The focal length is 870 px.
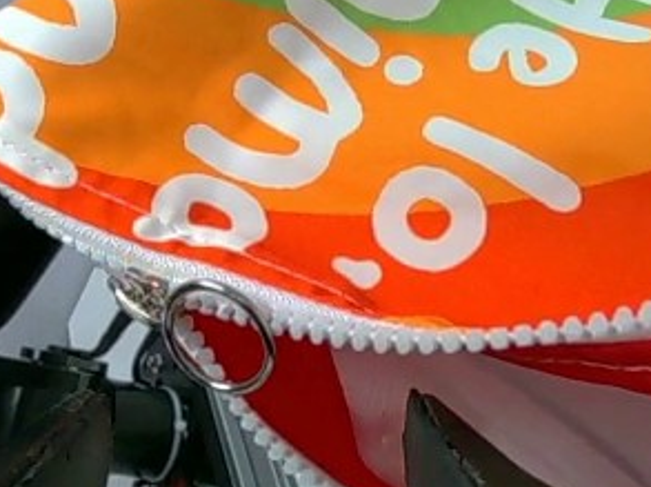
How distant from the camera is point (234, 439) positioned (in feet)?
1.774

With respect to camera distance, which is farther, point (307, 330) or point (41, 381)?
point (41, 381)

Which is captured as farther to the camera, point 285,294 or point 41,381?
point 41,381

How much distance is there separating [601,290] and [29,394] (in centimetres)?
43.3

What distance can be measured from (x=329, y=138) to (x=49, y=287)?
0.757 meters

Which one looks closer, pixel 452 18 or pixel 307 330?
pixel 307 330

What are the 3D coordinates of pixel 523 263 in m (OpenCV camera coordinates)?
(0.034, 0.004, 0.152)

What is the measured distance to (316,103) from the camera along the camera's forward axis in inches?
6.46

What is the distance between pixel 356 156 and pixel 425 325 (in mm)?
35

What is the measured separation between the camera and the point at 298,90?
165mm

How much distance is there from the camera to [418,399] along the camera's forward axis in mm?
138

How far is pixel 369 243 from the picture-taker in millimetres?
154

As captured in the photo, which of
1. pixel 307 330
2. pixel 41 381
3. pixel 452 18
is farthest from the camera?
pixel 41 381

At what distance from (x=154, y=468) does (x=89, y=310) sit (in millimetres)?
305

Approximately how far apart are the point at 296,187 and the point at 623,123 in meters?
0.060

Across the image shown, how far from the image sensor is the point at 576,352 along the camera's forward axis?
151 millimetres

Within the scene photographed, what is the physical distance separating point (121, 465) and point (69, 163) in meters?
0.449

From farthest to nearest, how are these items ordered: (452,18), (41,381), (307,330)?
(41,381)
(452,18)
(307,330)

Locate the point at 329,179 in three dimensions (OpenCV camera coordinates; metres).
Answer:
(0.001, -0.011, 0.159)

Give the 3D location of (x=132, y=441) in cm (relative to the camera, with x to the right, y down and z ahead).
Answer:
(-12.6, 12.9, 55.5)

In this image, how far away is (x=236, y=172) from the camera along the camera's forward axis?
0.524ft

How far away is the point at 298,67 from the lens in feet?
0.543

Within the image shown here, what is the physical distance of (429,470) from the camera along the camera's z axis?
123 millimetres
